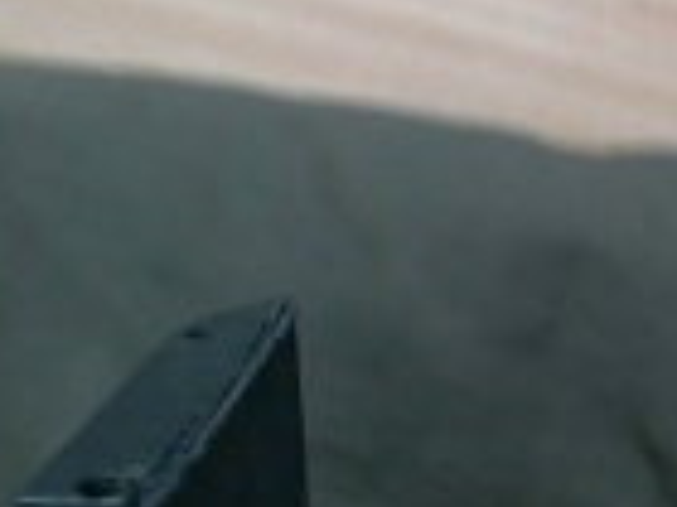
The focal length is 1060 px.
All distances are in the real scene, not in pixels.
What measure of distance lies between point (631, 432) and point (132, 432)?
49 mm

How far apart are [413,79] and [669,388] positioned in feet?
0.397

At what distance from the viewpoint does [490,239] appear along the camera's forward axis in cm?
10.9

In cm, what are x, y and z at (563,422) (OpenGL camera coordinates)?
(2.1, -1.6, -9.7)

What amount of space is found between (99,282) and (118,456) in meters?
0.044

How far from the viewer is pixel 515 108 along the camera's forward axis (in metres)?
0.198

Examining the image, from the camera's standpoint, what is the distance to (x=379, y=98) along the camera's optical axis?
0.675 feet

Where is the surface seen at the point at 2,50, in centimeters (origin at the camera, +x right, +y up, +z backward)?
(-6.6, 4.1, -23.1)

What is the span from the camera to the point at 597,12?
0.210 meters

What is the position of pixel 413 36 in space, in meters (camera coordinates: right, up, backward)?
(0.016, 0.044, -0.214)

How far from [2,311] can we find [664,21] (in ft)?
0.488

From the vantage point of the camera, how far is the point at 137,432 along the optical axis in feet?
0.221

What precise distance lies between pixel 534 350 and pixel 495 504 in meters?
0.016

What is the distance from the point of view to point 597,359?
3.94 inches

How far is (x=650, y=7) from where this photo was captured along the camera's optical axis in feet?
0.684

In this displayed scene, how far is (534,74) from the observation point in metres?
0.202

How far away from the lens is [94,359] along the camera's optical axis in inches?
4.04
